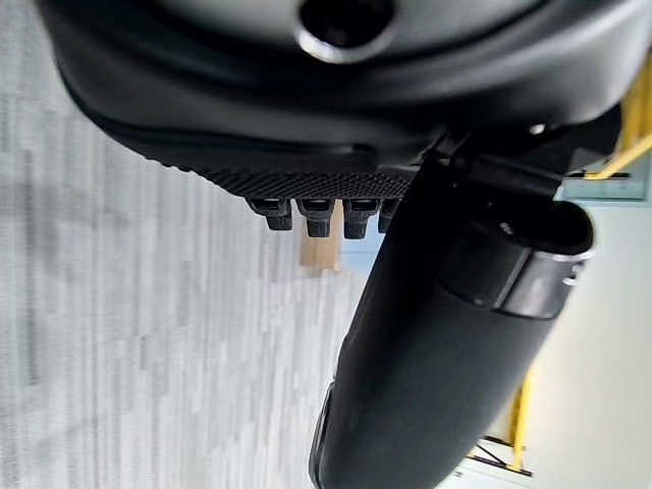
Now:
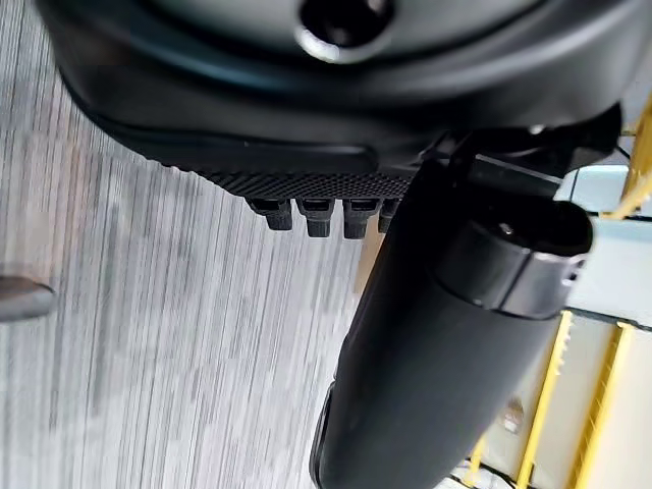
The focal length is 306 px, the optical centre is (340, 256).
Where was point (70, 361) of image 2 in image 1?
out of view
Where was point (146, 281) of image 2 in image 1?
[72, 236]
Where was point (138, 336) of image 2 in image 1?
[70, 297]
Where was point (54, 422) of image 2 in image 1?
out of view
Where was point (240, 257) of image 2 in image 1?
[177, 218]
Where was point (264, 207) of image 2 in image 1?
on the gripper
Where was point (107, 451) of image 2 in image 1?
[51, 424]
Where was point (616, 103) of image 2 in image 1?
on the gripper
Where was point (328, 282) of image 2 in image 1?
[274, 251]
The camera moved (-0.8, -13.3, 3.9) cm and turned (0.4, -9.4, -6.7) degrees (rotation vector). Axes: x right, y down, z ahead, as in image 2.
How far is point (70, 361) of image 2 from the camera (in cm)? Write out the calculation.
Match in image 1: out of view, so can't triangulate
Estimated depth ≈ 51.9 cm
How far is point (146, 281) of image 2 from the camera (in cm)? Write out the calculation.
Match in image 1: (72, 236)
Lens distortion: small
Without the rotation = (72, 236) rotated by (-0.4, 9.4, 6.7) degrees = (154, 215)
Parallax in y = 215 - 281 = -66 px
Pixels from centre = 215 - 256 = -41 px
Depth = (focal length · move down - pixels from centre · move ahead) / parallax = (306 · (-13.3) - (-41) · 3.9) / (-66) = (-4069.8 - (-159.9)) / (-66) = -3909.9 / (-66) = 59.2 cm
